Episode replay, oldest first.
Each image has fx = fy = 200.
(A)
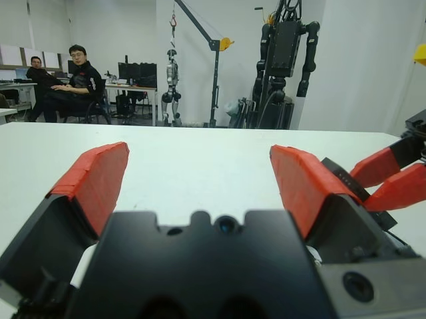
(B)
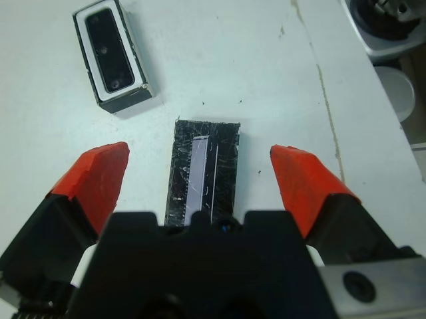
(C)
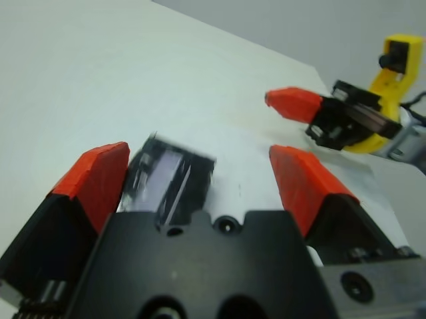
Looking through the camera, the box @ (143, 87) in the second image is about 0.2 metres away.
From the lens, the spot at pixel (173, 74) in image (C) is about 0.3 metres away.
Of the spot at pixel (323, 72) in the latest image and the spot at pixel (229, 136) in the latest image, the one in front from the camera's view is the spot at pixel (229, 136) in the latest image.
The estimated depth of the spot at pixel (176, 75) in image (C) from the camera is 0.3 metres.
